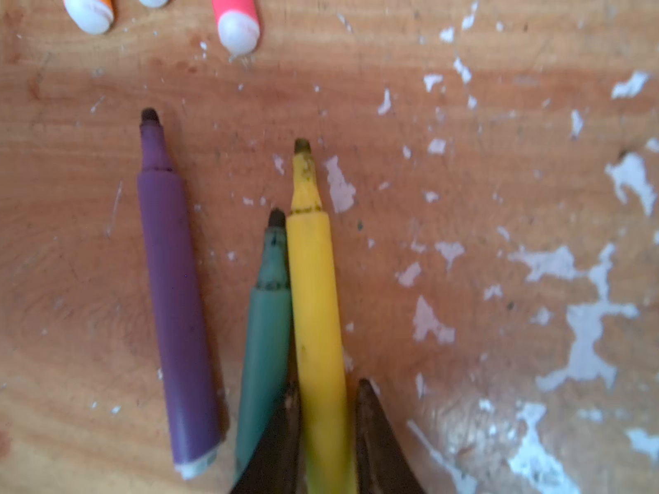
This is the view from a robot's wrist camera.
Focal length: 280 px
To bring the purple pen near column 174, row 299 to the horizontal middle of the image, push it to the right.
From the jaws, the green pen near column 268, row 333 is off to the left as seen in the photo.
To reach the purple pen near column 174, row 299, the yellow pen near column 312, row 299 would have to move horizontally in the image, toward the left.
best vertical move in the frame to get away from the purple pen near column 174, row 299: down
